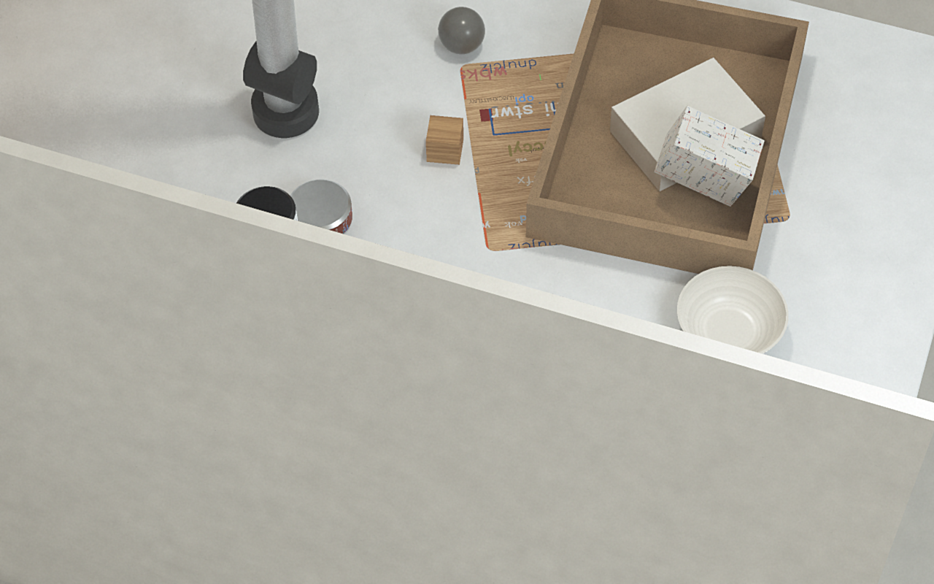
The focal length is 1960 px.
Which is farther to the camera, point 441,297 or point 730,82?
point 730,82

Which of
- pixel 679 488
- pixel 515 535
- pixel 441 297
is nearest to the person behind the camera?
pixel 441 297

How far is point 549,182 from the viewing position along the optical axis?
2.605 meters

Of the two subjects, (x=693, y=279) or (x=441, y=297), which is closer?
(x=441, y=297)

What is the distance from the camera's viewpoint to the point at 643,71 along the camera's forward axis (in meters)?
2.744

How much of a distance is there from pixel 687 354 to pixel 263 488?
825mm

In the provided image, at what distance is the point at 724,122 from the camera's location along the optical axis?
2548 millimetres

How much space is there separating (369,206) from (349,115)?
0.159 meters

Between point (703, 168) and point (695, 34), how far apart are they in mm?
303

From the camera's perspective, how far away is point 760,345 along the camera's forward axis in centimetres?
247.7

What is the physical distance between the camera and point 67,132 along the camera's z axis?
2702mm

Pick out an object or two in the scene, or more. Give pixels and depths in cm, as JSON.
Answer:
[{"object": "cube", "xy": [444, 139], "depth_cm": 262.8}, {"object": "can", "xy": [323, 205], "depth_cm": 258.2}]

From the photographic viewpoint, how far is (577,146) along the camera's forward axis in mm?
2671

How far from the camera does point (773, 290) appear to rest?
8.179 ft

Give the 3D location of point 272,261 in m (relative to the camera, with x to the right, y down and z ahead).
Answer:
(-0.213, -0.033, 2.146)

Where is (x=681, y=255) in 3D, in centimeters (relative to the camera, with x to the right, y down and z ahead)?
(27.7, -4.7, 253.2)

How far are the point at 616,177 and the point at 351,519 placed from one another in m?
0.581

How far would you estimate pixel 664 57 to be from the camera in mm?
2758
